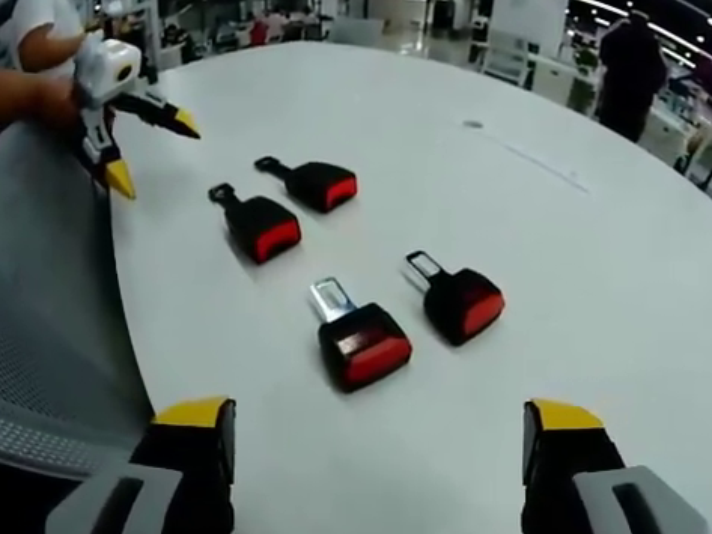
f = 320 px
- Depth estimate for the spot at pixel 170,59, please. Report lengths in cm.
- Approx. 276.9 centimetres
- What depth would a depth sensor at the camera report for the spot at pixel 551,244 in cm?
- Approx. 31.3 centimetres
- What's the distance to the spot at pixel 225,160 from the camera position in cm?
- Approx. 43.0 centimetres
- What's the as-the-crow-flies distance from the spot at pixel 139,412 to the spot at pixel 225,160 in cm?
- Approx. 36.7 centimetres
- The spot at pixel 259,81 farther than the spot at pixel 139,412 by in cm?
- Approx. 60.6 centimetres
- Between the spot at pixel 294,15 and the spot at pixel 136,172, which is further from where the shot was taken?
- The spot at pixel 294,15
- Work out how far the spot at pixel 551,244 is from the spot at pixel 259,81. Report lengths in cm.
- Approx. 86.2 centimetres
